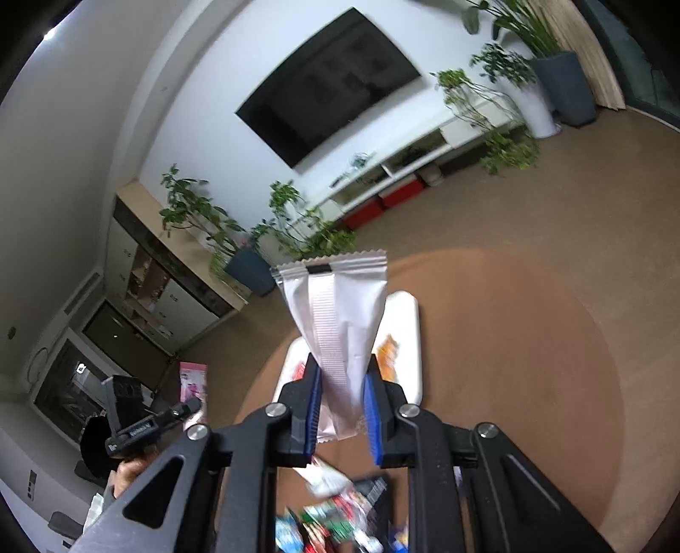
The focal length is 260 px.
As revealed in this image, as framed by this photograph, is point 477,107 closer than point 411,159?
Yes

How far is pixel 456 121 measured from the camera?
49.25 inches

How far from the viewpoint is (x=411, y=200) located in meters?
1.773

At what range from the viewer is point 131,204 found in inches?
81.72

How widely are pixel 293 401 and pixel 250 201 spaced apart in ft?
7.976

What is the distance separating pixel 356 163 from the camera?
5.923 ft

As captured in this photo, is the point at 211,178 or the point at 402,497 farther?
the point at 211,178

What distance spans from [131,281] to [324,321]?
163.61 inches

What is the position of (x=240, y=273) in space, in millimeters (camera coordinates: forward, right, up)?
(2340, -942, 210)

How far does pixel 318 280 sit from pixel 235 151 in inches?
93.66

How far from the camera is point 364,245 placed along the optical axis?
1796mm

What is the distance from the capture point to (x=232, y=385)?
5.795 feet

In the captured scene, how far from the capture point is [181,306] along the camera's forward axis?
9.721 feet

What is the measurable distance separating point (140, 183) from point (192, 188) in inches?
35.75

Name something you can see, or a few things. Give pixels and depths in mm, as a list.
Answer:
- tray (407, 340): 309 mm
- silvery-white wrapper (340, 310): 101 mm
- orange packet (388, 355): 315 mm

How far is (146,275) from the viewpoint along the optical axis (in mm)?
2734

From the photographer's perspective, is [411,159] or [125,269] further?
[125,269]

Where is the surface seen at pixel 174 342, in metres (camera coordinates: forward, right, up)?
(3.541, -2.666, -0.749)
